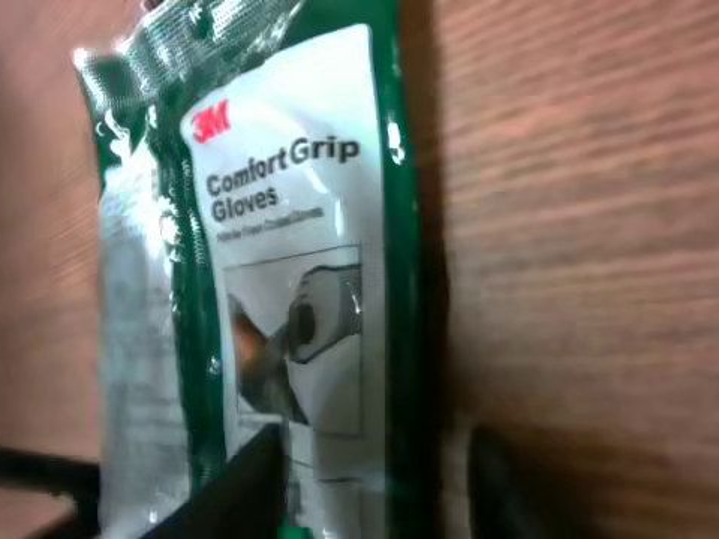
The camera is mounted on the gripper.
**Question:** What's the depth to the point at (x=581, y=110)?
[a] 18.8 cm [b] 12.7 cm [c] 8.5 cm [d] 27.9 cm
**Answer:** c

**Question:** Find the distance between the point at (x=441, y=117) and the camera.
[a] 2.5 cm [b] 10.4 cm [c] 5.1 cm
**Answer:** b

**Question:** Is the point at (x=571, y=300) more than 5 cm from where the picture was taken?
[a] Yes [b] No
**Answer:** a

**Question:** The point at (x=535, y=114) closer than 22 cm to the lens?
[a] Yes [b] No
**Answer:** a

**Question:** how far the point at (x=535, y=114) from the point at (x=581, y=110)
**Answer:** 0.9 cm

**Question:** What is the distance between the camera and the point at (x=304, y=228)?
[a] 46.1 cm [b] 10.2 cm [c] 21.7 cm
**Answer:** b

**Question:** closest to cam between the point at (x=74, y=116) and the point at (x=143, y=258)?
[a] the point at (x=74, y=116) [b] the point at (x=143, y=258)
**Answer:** b

